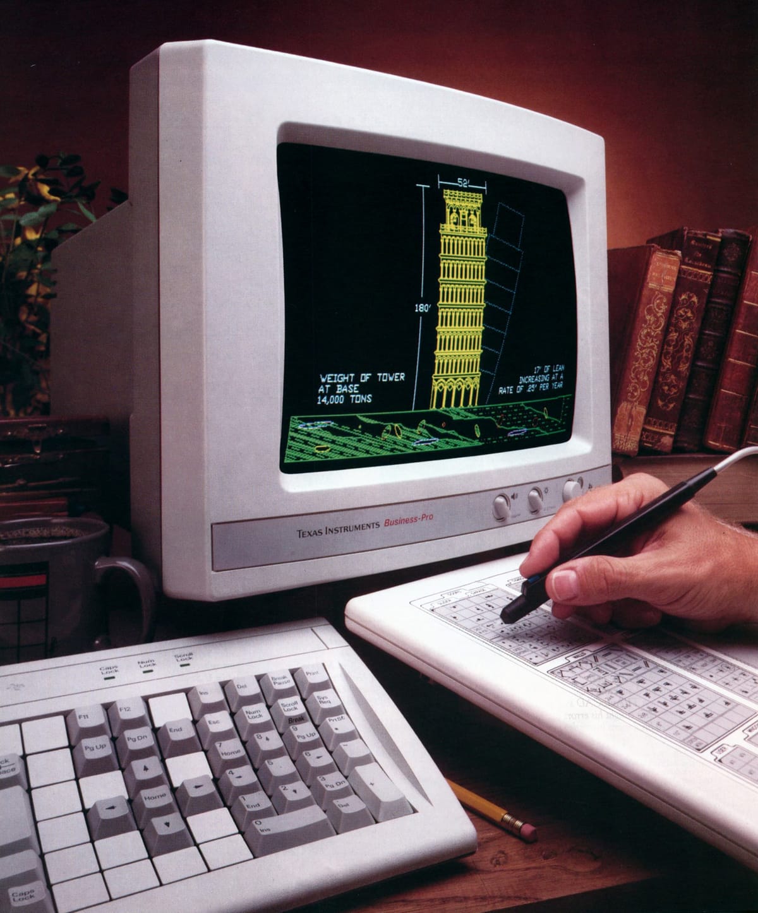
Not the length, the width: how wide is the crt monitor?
36 centimeters

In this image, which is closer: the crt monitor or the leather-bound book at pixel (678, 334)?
the crt monitor

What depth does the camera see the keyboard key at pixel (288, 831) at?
46 centimeters

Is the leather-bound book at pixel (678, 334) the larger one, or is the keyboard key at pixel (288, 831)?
the leather-bound book

